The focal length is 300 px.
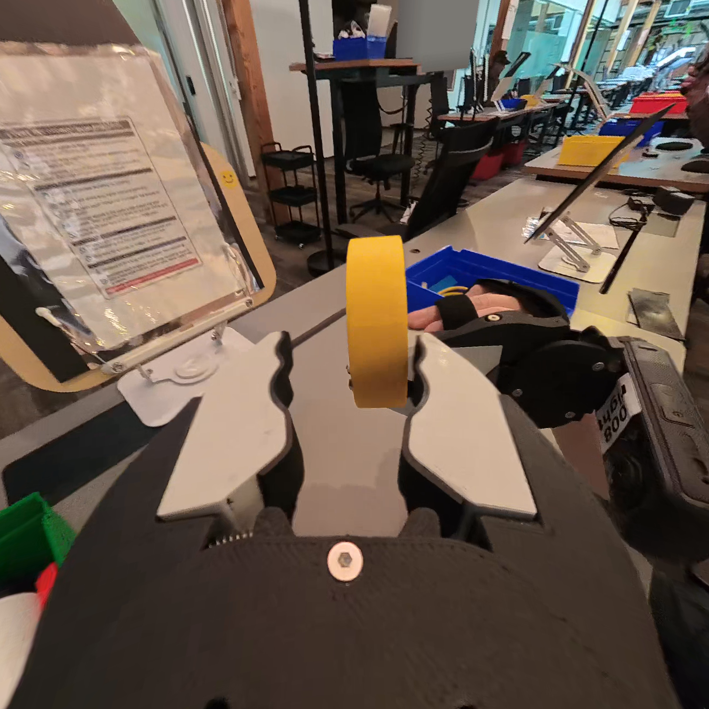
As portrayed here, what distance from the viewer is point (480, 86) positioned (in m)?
3.223

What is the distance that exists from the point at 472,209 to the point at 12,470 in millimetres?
1541

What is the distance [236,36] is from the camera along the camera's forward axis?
217.6 cm

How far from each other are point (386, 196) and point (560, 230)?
3050mm

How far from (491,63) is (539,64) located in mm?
1928

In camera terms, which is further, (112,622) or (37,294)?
(37,294)

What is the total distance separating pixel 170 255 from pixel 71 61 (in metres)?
0.199

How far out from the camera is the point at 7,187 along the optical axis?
296mm

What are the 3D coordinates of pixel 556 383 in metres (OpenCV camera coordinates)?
(0.118, 0.017, 0.174)

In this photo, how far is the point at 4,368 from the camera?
164.0cm

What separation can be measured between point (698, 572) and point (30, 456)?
0.952 meters

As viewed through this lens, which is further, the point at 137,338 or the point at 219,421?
the point at 137,338

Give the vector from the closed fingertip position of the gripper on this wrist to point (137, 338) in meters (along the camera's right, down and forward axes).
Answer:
(-0.282, -0.013, 0.244)

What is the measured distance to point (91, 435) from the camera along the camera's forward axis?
1.503 ft

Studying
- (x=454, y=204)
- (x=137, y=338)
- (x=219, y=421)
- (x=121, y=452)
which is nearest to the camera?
(x=219, y=421)

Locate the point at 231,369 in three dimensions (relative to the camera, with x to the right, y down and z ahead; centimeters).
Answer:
(-4.2, 0.5, 10.1)

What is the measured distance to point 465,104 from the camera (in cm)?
345.2

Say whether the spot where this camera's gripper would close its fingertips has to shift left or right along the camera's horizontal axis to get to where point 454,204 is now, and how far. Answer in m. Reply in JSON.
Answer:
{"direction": "right", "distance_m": 0.481}

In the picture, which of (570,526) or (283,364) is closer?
(570,526)

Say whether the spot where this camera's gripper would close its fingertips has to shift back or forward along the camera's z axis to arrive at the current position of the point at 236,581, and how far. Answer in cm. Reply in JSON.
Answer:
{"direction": "back", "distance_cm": 9.7}

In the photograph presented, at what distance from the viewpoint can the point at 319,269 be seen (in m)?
2.197

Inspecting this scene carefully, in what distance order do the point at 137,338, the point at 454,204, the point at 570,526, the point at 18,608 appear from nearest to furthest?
the point at 570,526 → the point at 18,608 → the point at 137,338 → the point at 454,204

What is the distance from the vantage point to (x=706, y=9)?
12.521 ft

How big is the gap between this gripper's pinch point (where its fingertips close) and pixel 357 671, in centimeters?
11.6

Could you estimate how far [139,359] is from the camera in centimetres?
38.1

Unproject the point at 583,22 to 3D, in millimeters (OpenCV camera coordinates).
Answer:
(3410, -4946, 4434)

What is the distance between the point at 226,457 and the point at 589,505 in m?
0.080
